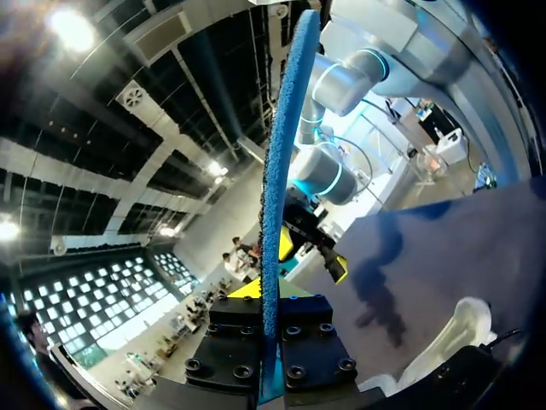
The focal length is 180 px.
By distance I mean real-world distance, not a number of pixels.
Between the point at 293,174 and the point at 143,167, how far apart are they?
5678 millimetres

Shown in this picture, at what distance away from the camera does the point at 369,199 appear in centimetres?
271.7

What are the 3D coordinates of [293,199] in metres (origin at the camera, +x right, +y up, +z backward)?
(0.041, 0.019, -0.343)

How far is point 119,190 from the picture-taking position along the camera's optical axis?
4.042 meters

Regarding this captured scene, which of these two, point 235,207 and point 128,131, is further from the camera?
point 235,207

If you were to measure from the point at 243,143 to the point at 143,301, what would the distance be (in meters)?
7.778

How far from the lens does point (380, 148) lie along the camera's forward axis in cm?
274.4

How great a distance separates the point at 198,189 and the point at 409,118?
753.8 centimetres

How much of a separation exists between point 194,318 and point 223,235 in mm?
4000

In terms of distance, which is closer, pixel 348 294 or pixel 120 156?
pixel 348 294

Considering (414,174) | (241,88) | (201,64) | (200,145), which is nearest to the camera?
(414,174)

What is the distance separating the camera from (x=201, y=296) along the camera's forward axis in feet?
22.952

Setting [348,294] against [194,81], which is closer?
[348,294]

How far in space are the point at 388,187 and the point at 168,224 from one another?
26.806 ft

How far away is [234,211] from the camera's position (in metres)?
7.716

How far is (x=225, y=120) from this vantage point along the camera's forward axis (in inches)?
216.63

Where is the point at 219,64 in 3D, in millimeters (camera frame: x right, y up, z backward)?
(-1353, 3789, -3454)

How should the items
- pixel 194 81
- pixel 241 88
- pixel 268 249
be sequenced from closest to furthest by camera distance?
1. pixel 268 249
2. pixel 194 81
3. pixel 241 88

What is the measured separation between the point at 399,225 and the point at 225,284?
7761 mm

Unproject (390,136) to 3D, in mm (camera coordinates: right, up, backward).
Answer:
(2231, 1372, -2649)

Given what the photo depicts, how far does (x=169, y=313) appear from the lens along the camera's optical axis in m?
5.743

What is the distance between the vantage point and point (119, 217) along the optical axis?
15.087 feet

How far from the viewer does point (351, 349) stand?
0.951 feet
